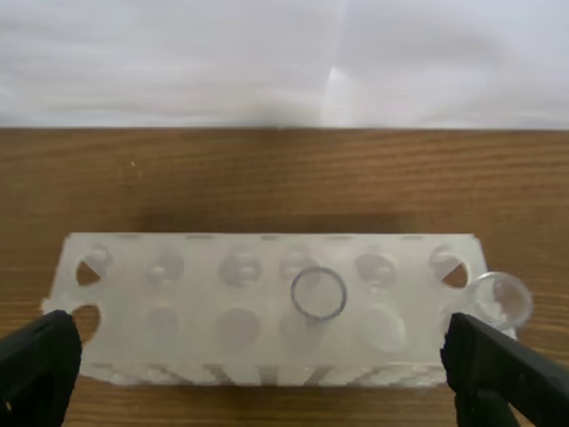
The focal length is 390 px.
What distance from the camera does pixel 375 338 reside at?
0.506ft

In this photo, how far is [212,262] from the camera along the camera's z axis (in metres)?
0.16

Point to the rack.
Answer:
[193, 323]

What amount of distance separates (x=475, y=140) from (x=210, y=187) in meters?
0.21

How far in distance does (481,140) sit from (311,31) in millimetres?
169

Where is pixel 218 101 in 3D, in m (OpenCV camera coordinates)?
(-0.050, -0.085, 0.292)

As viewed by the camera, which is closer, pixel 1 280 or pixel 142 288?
pixel 142 288

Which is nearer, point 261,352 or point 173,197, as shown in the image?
point 261,352

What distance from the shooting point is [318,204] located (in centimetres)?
28.1

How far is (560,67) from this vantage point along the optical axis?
10.86 inches

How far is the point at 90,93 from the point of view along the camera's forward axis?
28.4 centimetres

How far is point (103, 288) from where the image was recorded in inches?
6.16

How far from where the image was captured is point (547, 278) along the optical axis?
0.26 metres

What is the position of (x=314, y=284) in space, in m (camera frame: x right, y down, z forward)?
(0.012, 0.029, 0.160)

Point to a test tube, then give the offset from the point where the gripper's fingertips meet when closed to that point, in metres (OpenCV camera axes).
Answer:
[318, 294], offset (0.019, 0.003, 0.062)

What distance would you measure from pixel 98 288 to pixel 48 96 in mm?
206

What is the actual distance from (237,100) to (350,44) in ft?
0.29

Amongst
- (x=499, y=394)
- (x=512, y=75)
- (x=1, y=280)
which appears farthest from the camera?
(x=512, y=75)

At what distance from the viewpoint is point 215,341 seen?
5.94 inches
